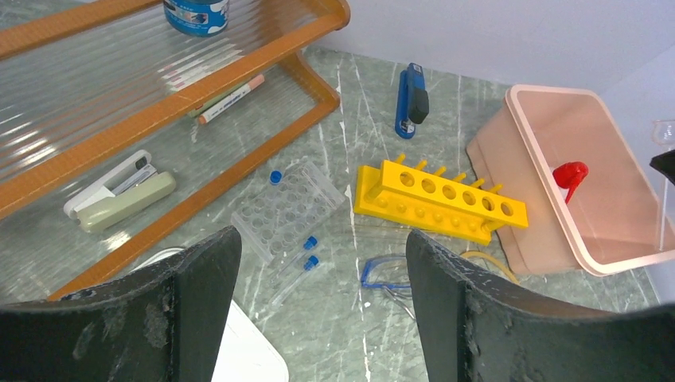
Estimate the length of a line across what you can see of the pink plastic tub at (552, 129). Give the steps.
Actual span ≈ 28.7 cm
Opposite edges: (531, 86), (601, 275)
Span in the image = √((601 - 531)² + (275 - 86)²) = 202 px
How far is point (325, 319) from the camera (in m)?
0.436
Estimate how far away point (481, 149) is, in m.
0.588
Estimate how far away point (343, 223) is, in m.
0.497
